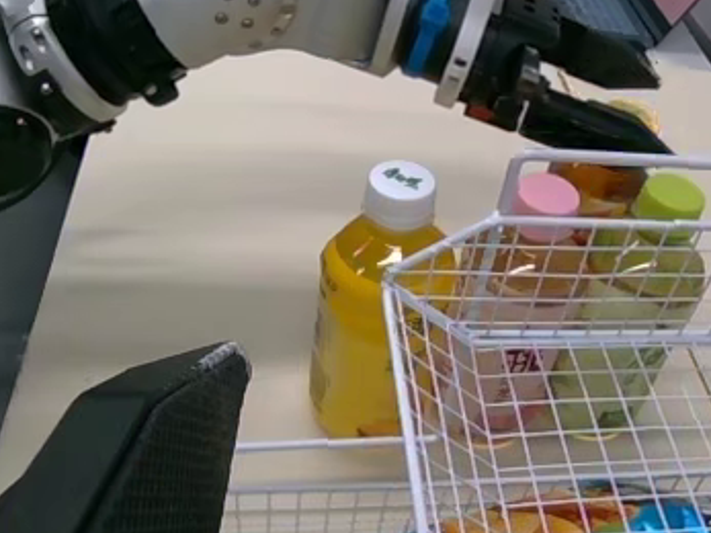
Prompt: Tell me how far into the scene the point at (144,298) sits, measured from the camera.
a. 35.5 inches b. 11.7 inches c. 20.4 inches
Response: c

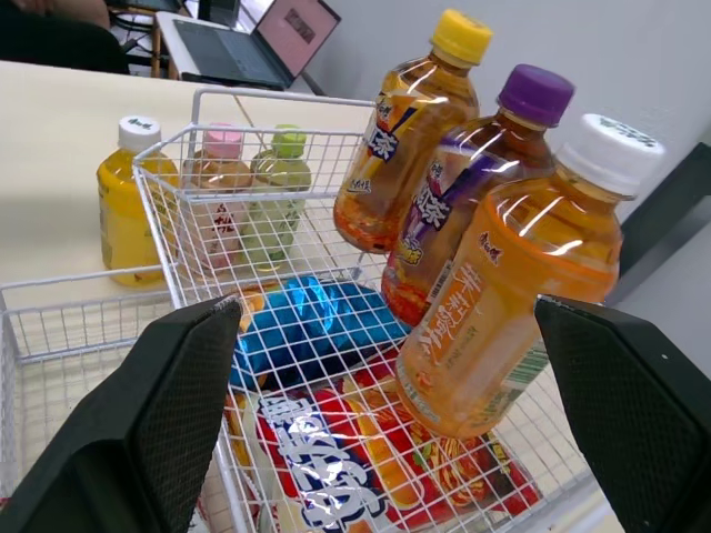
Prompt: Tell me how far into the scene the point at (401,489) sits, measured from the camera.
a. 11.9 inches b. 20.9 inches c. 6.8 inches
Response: a

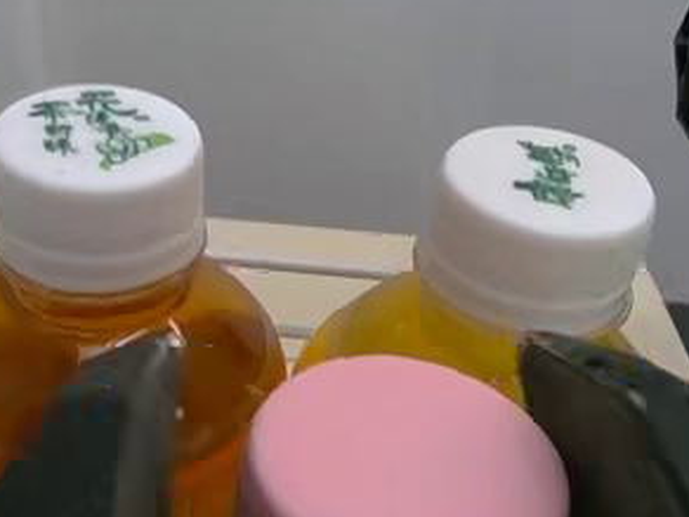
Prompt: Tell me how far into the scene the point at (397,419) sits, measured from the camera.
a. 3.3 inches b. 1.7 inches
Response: a

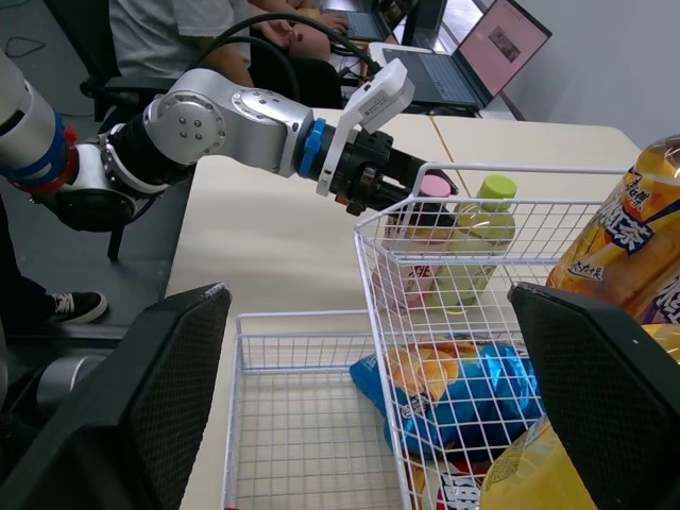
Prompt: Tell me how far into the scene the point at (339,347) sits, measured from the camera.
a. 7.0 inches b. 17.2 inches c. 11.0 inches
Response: b

